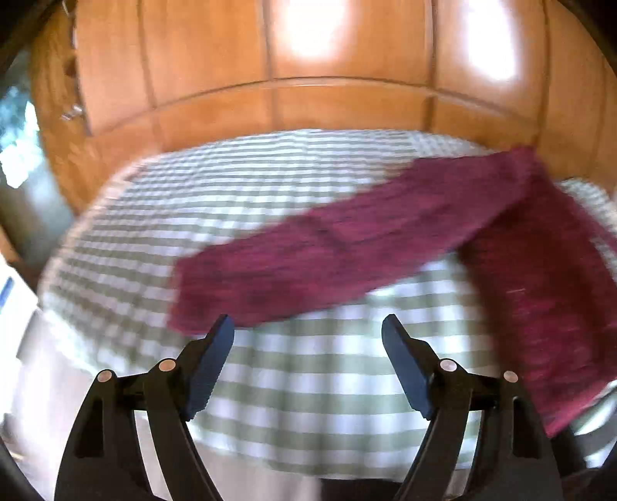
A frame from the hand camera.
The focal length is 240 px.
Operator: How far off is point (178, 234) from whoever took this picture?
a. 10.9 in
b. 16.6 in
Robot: a. 10.9 in
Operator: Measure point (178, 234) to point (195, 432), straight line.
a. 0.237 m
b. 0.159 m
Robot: a. 0.237 m
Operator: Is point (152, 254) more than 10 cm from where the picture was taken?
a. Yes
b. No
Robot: a. Yes
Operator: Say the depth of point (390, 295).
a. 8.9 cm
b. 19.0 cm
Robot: b. 19.0 cm
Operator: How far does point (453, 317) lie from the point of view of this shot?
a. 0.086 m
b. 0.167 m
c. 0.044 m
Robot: b. 0.167 m
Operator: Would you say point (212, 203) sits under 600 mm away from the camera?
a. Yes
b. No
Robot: a. Yes
